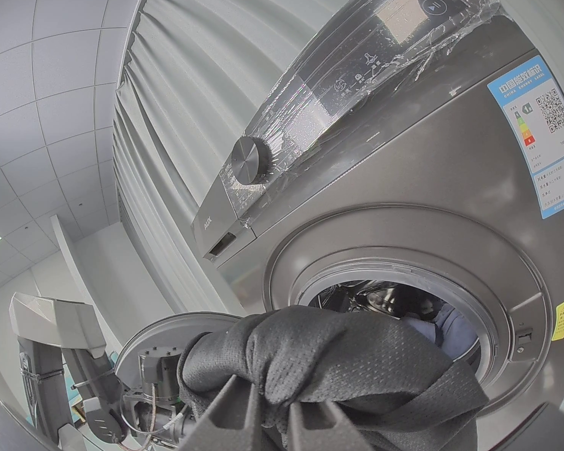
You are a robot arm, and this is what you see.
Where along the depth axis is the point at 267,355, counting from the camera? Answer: 0.065 meters
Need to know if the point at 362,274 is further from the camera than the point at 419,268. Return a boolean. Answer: true
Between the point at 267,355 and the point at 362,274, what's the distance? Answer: 0.181 meters
